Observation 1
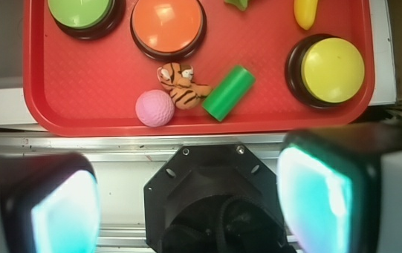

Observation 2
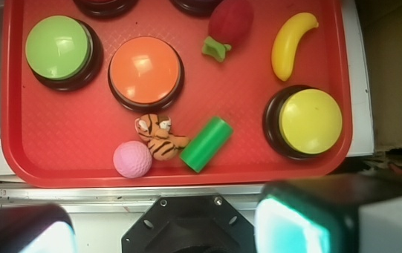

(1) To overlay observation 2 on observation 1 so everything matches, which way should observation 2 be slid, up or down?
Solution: up
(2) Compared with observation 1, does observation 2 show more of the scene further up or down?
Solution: up
